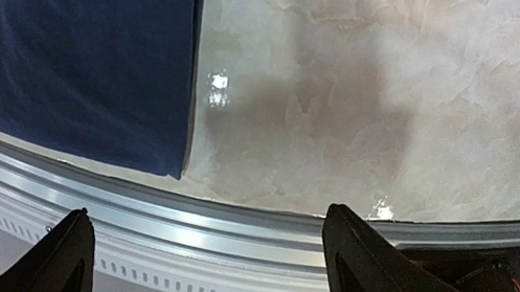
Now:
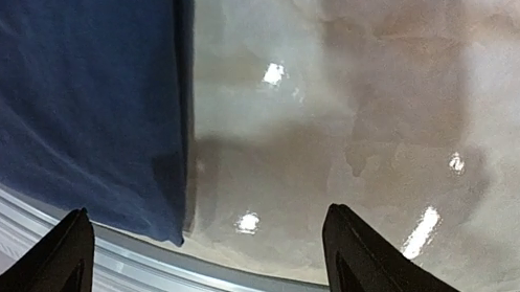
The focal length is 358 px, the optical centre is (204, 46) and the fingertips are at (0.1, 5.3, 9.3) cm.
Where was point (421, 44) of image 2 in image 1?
[341, 23]
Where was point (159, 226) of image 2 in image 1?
[167, 160]
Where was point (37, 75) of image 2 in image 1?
[83, 45]
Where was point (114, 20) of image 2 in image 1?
[156, 4]
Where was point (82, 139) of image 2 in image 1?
[115, 91]
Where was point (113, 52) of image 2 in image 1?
[152, 26]
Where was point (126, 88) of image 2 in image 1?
[159, 49]
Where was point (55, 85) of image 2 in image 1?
[99, 50]
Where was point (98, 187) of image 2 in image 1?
[122, 131]
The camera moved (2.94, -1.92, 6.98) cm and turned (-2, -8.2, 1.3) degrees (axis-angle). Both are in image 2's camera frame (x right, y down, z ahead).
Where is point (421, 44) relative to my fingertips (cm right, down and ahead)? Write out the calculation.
Match in image 1: (341, 23)
Lens distortion: large, but it has little effect on this depth
With the camera's turn undone = (341, 23) rotated by (2, 8.2, -1.3) degrees = (403, 4)
Shift in y = 4 − 44 = -40 px
Pixels from centre = 4 − 46 = -42 px
Depth = (focal length × move down − pixels from centre × move ahead) / shift = (358 × (-1.92) − (-42) × 6.98) / (-40) = (-687.36 − (-293.16)) / (-40) = -394.2 / (-40) = 9.9 cm
Right of the camera ≈ 6.8 cm
Down from the camera ≈ 0.0 cm
From the fingertips = (right, down, depth) − fingertips = (6.8, 0.0, 9.9) − (0.1, 5.3, 9.3) = (6.7, -5.3, 0.6) cm
Between the fingers? no
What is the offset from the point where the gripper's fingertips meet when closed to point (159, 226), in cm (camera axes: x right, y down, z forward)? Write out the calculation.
Match in image 1: (167, 160)
Lens distortion: too large to triangulate
Depth ≈ 14.8 cm
Right of the camera ≈ -2.0 cm
Down from the camera ≈ 8.2 cm
From the fingertips = (right, down, depth) − fingertips = (-2.0, 8.2, 14.8) − (0.1, 5.3, 9.3) = (-2.1, 2.9, 5.5) cm
Between the fingers? no
